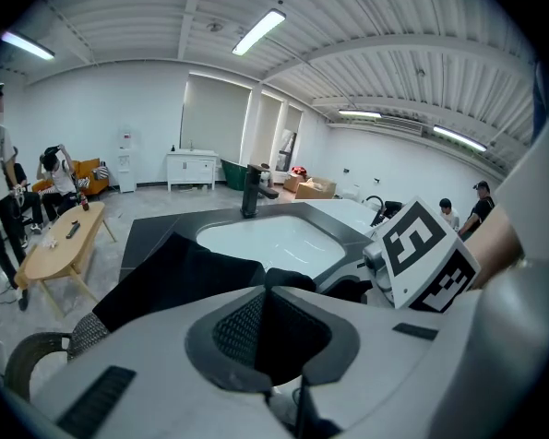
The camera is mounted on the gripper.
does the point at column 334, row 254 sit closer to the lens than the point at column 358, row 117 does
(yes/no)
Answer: Yes
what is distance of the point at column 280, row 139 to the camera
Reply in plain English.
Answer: Roughly 392 cm.
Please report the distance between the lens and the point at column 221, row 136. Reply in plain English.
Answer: Roughly 301 cm from the viewpoint.
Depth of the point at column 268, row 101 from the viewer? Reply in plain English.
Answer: Somewhere near 318 cm.
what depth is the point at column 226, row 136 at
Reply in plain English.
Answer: I'd estimate 308 cm.
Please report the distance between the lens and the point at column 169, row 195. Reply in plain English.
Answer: Its depth is about 223 cm.
